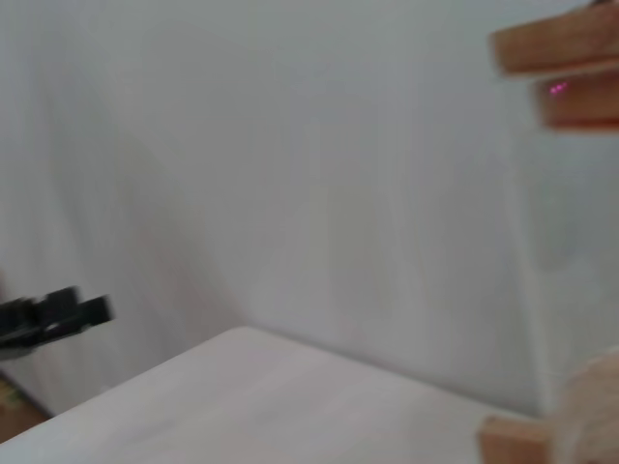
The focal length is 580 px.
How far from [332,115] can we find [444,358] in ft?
0.852

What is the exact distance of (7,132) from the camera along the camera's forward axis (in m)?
1.202

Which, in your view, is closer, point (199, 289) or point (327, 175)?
point (327, 175)

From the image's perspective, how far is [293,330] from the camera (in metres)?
0.738

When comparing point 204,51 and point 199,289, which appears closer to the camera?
point 204,51

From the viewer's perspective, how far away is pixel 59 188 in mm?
1105

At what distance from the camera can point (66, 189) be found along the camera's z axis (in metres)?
1.090

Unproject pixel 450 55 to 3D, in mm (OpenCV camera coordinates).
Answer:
(104, -138, 455)

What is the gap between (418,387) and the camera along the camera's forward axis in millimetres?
596

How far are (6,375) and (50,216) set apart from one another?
3.980 ft

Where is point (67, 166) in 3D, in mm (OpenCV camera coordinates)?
(-442, -119, 1049)

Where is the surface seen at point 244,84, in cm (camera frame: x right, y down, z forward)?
(-7.8, -16.2, 63.8)

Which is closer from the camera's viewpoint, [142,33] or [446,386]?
[446,386]

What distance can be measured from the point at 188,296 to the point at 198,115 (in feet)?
1.008

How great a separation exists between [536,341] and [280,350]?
33.9 cm

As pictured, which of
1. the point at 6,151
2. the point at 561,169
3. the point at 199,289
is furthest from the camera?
the point at 6,151

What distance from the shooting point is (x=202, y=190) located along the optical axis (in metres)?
0.770

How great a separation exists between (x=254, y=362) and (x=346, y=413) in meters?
0.174

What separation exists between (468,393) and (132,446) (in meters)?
0.342

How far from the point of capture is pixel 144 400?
2.260 feet

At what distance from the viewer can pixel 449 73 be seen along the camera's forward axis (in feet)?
1.514

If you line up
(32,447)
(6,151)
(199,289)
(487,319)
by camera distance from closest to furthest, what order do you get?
(487,319), (32,447), (199,289), (6,151)

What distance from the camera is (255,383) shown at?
670mm
